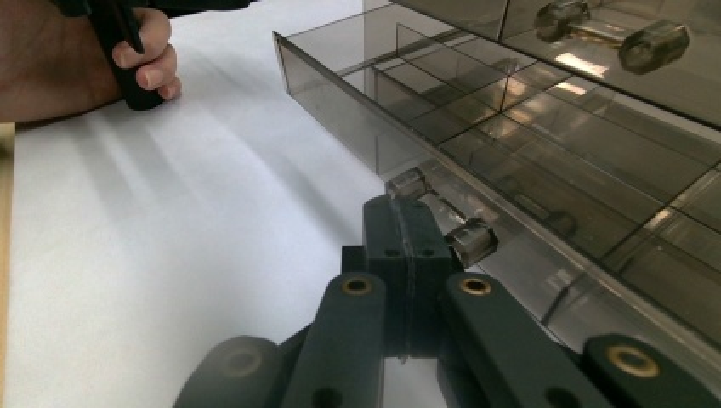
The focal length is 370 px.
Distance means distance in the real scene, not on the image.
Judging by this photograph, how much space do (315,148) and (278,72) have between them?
10.4cm

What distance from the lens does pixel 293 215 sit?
0.171 meters

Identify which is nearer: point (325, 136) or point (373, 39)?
point (373, 39)

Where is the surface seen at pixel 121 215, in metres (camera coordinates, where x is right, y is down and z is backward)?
(-0.114, 0.006, -0.176)

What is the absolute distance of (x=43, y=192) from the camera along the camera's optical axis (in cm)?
19.0

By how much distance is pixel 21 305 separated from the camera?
143 mm

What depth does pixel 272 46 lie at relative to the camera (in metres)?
0.312

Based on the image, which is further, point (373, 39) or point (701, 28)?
point (373, 39)

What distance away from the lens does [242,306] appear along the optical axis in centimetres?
13.9

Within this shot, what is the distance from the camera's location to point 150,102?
0.799 ft

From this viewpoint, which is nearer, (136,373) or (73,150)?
(136,373)

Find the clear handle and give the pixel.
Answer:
(470, 240)

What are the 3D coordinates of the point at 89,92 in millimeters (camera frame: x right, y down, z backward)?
(-177, -73, -240)

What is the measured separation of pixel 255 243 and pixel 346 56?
10.1 cm

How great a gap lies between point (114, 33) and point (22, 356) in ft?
0.574

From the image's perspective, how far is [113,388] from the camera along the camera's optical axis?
0.120m

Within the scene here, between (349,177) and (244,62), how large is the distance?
0.167 m

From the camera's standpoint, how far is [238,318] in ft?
0.444
